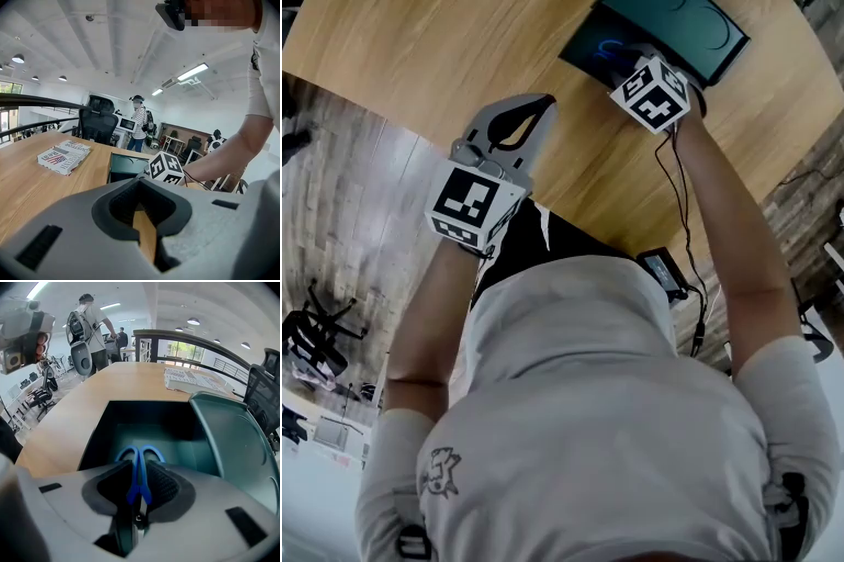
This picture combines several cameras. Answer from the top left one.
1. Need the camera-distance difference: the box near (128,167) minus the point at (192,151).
Something like -203.4cm.
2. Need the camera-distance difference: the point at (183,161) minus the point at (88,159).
Something like 269.1cm.
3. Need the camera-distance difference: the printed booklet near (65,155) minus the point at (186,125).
Something like -338.1cm.
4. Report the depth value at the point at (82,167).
32.2cm from the camera.
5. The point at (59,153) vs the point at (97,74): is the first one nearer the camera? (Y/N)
Y
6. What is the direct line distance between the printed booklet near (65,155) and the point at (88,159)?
Looks like 12.7cm.
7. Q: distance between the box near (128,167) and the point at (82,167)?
It comes to 21.2cm.
